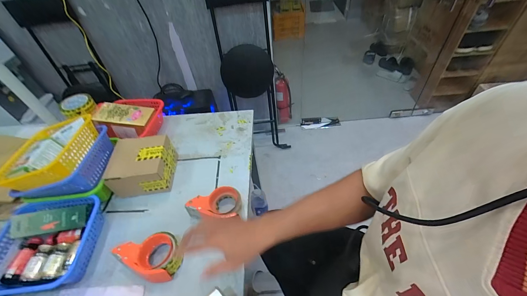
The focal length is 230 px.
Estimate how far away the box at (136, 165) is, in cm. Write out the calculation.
Edges: (106, 167), (176, 167)
Real span ≈ 21.0 cm
Span in the image = 176 - 106 = 70 px
Depth = focal length · real span / span in the image = 230 · 21.0 / 70 = 69.0 cm
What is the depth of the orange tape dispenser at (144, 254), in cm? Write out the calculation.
Edges: (116, 257), (182, 257)
Real span ≈ 15.6 cm
Span in the image = 182 - 116 = 66 px
Depth = focal length · real span / span in the image = 230 · 15.6 / 66 = 54.4 cm
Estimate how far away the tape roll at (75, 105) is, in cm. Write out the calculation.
Edges: (59, 109), (94, 101)
Real span ≈ 12.8 cm
Span in the image = √((94 - 59)² + (109 - 101)²) = 36 px
Depth = focal length · real span / span in the image = 230 · 12.8 / 36 = 81.8 cm
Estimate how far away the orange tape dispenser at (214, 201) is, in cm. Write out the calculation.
Edges: (185, 204), (241, 203)
Real span ≈ 15.2 cm
Span in the image = √((241 - 185)² + (204 - 203)²) = 56 px
Depth = focal length · real span / span in the image = 230 · 15.2 / 56 = 62.4 cm
